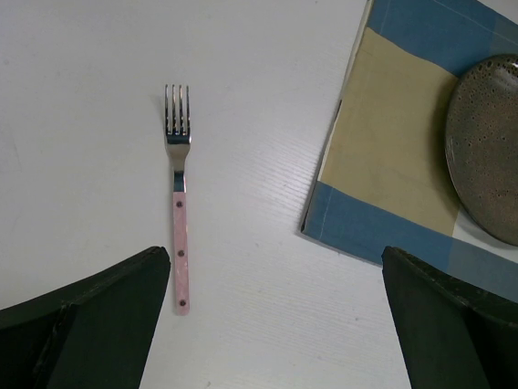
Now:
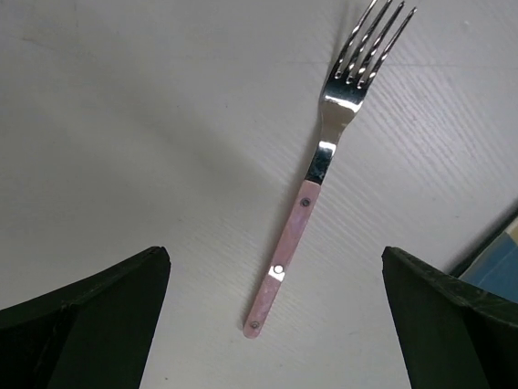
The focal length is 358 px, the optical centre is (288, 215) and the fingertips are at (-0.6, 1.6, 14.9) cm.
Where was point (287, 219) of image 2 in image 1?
[173, 219]
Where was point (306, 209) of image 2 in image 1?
[182, 208]
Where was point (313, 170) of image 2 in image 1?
[176, 185]
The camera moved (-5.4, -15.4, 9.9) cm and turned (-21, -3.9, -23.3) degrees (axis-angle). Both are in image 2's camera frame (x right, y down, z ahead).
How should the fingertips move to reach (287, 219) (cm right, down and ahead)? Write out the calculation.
In image 1: (173, 219)
Lens distortion: small
With the camera's turn undone = (173, 219) rotated by (21, 3.9, 23.3) degrees = (226, 41)
Disparity in y = 41 - 219 = -178 px
Pixels from centre = 41 - 215 = -174 px
Depth = (focal length · move down - pixels from centre · move ahead) / disparity = (358 · (-15.4) - (-174) · 9.9) / (-178) = (-5513.2 - (-1722.6)) / (-178) = -3790.6 / (-178) = 21.3 cm
Right of the camera = (x - centre x) · depth / focal length = (287 - 288) · 21.3 / 358 = -0.1 cm
Down from the camera = (y - centre y) · depth / focal length = (219 - 215) · 21.3 / 358 = 0.2 cm
From the fingertips = (right, down, depth) - fingertips = (-0.1, 0.2, 21.3) - (-0.6, 1.6, 14.9) = (0.5, -1.4, 6.4) cm
Between the fingers? no
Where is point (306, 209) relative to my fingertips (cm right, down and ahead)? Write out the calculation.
In image 1: (182, 208)
Lens distortion: small
With the camera's turn undone = (182, 208) rotated by (21, 3.9, 23.3) degrees = (239, 33)
Disparity in y = 33 - 209 = -176 px
Pixels from centre = 33 - 215 = -182 px
Depth = (focal length · move down - pixels from centre · move ahead) / disparity = (358 · (-15.4) - (-182) · 9.9) / (-176) = (-5513.2 - (-1801.8)) / (-176) = -3711.4 / (-176) = 21.1 cm
Right of the camera = (x - centre x) · depth / focal length = (306 - 288) · 21.1 / 358 = 1.1 cm
Down from the camera = (y - centre y) · depth / focal length = (209 - 215) · 21.1 / 358 = -0.4 cm
From the fingertips = (right, down, depth) - fingertips = (1.1, -0.4, 21.1) - (-0.6, 1.6, 14.9) = (1.7, -2.0, 6.2) cm
Between the fingers? no
